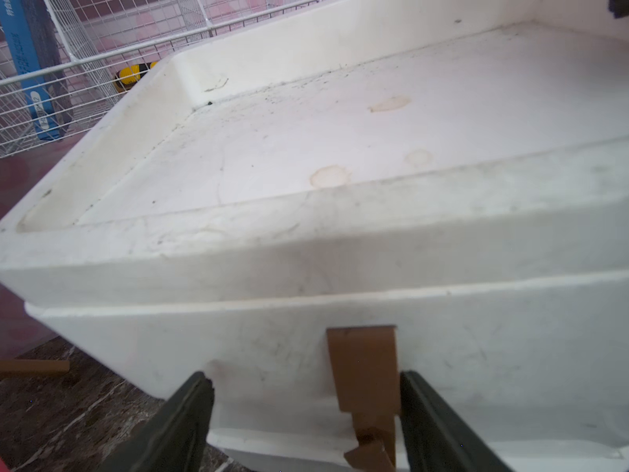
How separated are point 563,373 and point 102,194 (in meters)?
0.19

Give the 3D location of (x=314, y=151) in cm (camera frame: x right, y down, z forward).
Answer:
(0.0, -3.2, 10.7)

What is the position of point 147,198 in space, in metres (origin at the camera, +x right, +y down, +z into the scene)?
(-0.074, -0.015, 0.113)

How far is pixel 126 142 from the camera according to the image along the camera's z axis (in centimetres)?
13.7

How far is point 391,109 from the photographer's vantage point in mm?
119

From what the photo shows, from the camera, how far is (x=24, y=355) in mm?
405

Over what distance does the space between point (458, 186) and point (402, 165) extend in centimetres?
2.6

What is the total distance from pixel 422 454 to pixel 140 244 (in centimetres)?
10.2

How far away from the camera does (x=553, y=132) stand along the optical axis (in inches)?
3.18

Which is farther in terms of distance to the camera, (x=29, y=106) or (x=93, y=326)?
(x=29, y=106)

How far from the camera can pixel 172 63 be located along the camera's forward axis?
178 mm

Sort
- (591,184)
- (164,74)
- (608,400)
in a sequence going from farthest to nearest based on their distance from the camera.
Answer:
(164,74) > (608,400) > (591,184)

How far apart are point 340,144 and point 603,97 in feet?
0.28

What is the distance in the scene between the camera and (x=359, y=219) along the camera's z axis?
6.2 cm

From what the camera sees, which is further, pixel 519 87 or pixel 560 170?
pixel 519 87

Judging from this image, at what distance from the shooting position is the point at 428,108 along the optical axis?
111 mm

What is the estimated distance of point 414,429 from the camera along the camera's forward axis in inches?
3.46
